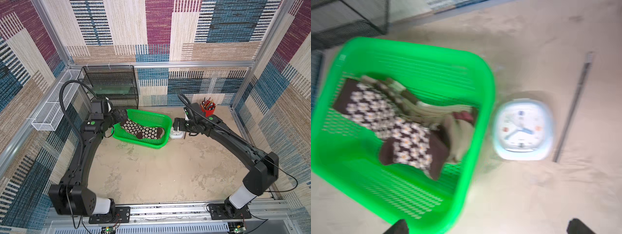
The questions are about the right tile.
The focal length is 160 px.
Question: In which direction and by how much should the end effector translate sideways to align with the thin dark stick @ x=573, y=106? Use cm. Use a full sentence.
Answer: The arm's lateral step to align the jaws with the thin dark stick @ x=573, y=106 is 14.6 cm right.

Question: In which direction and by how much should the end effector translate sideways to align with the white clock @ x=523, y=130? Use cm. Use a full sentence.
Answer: The arm's lateral step to align the jaws with the white clock @ x=523, y=130 is 5.6 cm right.

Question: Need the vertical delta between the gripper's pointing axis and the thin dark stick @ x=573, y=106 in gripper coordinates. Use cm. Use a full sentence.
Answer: From the hand camera's perspective, the thin dark stick @ x=573, y=106 is offset from the gripper centerline by 0.5 cm up.

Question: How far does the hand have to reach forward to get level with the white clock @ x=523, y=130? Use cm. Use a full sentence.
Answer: The white clock @ x=523, y=130 lies ahead of the gripper tips, along the gripper axis, by 19.0 cm.

